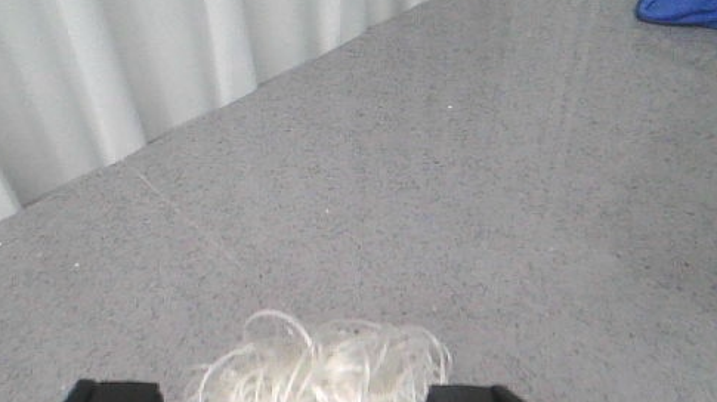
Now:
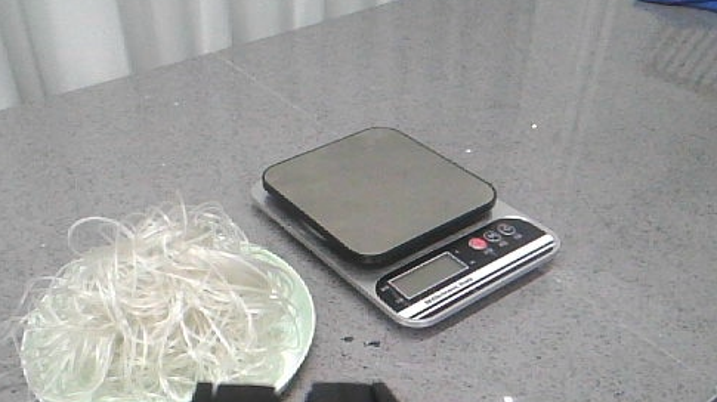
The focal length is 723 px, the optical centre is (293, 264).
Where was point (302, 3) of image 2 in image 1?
[227, 74]
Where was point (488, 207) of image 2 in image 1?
out of view
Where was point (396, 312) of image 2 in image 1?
out of view
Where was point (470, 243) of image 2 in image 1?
out of view
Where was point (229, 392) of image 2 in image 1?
on the gripper
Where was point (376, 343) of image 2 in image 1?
out of view
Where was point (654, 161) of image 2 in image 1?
[697, 331]
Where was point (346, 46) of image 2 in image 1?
[288, 134]
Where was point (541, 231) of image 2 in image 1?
out of view
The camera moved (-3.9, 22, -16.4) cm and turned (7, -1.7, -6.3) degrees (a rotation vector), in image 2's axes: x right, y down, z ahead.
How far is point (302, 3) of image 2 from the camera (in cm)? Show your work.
Match in image 1: (227, 74)
Lens distortion: small
With the camera's turn undone = (227, 74) rotated by (-7, 1.7, 6.3) degrees = (266, 161)
Disparity in y = 161 − 3 = 158 px
Pixels from centre = 161 − 264 = -103 px
Depth = (focal length × move down − pixels from centre × move ahead) ÷ disparity = (723 × 22 − (-103) × (-16.4)) ÷ 158 = (15906 − 1689.2) ÷ 158 = 14216.8 ÷ 158 = 90.0 cm
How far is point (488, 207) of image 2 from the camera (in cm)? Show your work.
Match in image 1: out of view, so can't triangulate
Estimated depth ≈ 53.0 cm
